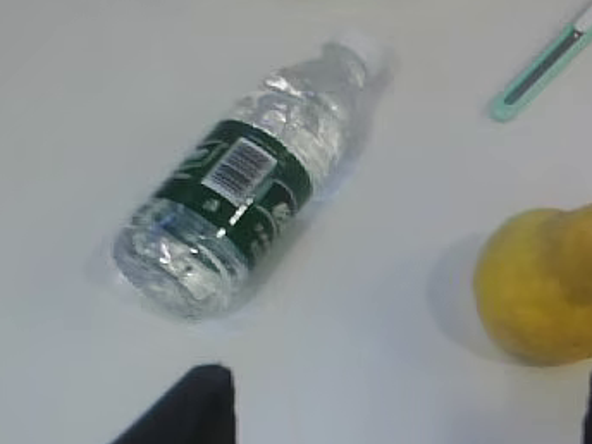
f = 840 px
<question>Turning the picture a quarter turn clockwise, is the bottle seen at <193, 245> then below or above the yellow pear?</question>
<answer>above</answer>
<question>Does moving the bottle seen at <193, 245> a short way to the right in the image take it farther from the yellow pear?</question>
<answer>no</answer>
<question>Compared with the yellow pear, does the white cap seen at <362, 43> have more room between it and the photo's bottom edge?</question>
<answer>yes</answer>
